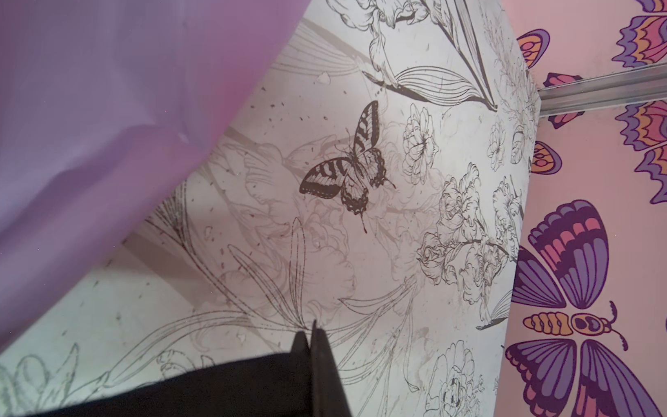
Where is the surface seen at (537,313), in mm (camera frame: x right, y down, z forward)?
(301, 144, 453)

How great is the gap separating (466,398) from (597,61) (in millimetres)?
492

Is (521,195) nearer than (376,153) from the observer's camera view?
No

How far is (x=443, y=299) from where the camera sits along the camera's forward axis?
288mm

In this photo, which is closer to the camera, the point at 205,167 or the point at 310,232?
the point at 205,167

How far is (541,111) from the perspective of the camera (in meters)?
0.53

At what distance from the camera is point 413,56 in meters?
0.23

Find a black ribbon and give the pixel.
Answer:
(177, 392)

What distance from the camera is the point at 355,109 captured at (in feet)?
0.62

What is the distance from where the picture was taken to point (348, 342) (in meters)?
0.20

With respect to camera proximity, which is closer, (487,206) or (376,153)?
(376,153)

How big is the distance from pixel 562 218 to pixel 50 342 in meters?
0.59

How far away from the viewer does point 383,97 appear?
8.22 inches

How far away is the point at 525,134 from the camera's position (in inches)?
17.41

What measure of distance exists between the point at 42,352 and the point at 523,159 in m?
0.53

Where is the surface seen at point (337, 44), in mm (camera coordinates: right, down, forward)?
(2, -100, 174)

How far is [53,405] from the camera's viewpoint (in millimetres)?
93

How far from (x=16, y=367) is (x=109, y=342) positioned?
1.00 inches
